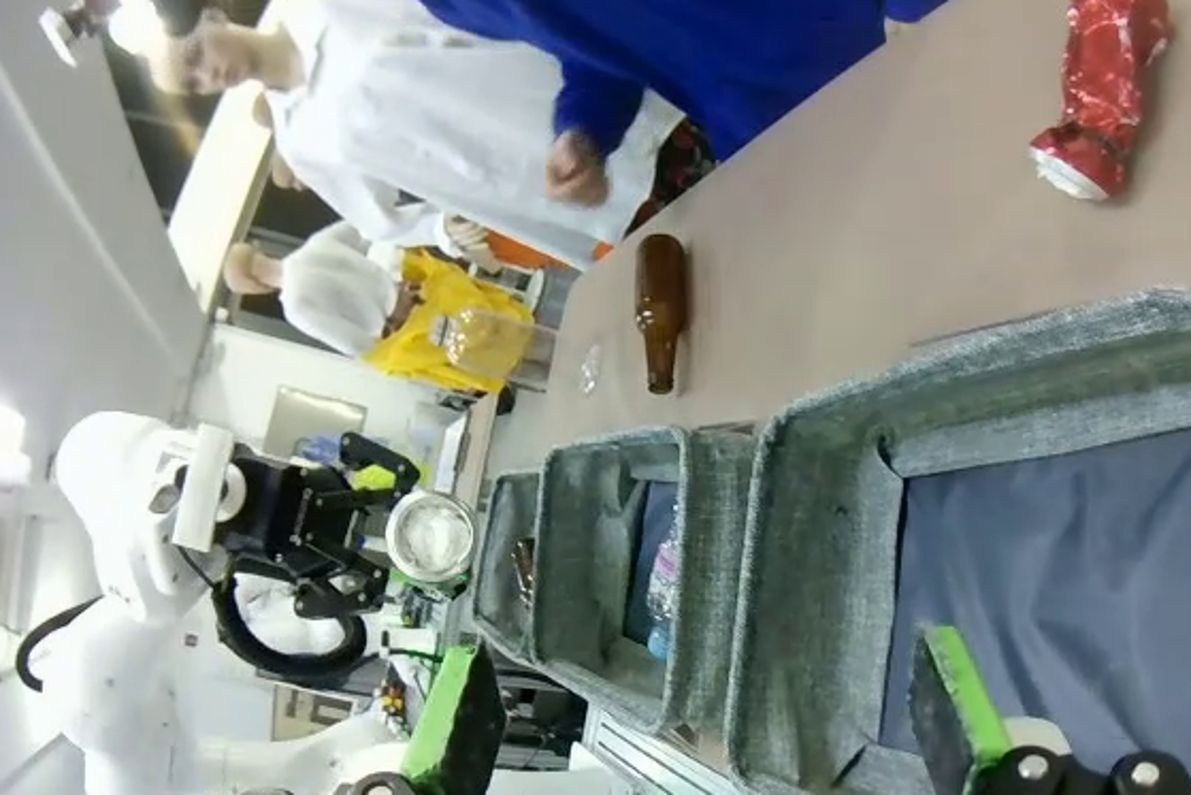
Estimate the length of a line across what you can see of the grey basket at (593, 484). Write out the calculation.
True size ≈ 22.2 cm
Edges: (620, 718), (651, 430)
Size in pixels = √((651 - 620)² + (718 - 430)²) = 290 px
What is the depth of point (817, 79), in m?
0.712
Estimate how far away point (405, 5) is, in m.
1.060
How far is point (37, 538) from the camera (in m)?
2.583
